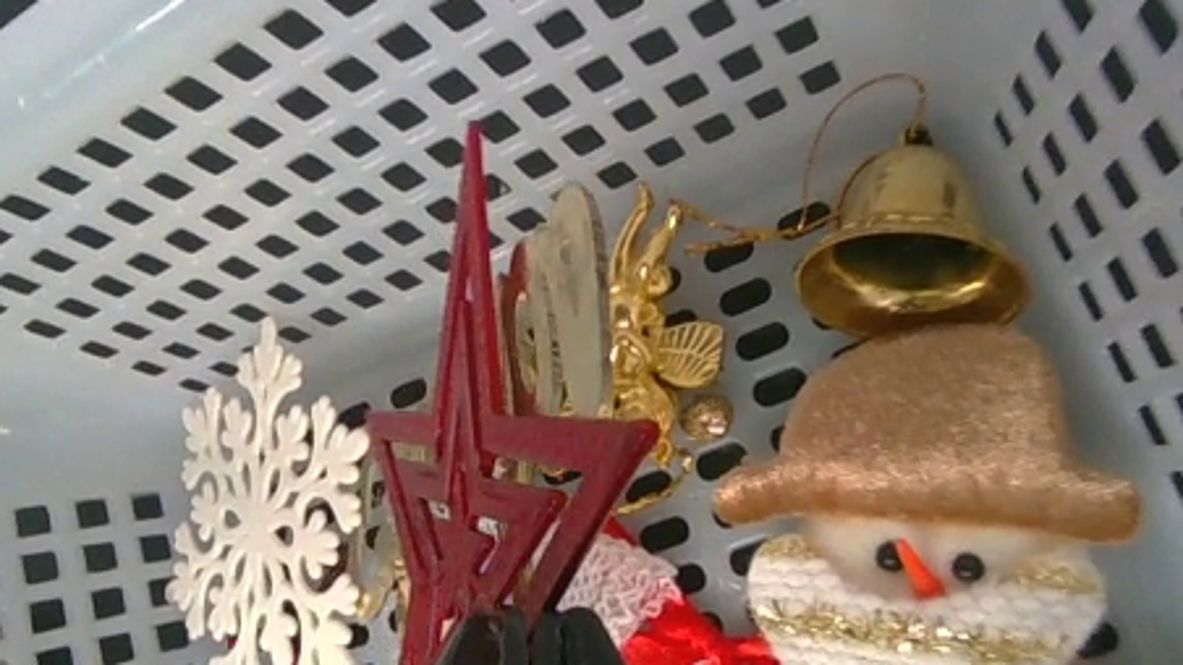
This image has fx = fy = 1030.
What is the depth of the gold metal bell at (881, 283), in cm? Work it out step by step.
Actual span ≈ 3.0 cm
Opposite edges: (828, 324), (974, 213)
Span in pixels = √((974 - 828)² + (324 - 213)²) = 183 px
Distance = focal length × actual span / span in pixels = 1030 × 3.0 / 183 = 16.9 cm
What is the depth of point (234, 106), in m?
0.166
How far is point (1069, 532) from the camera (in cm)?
15.6
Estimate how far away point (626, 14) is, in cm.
16.2
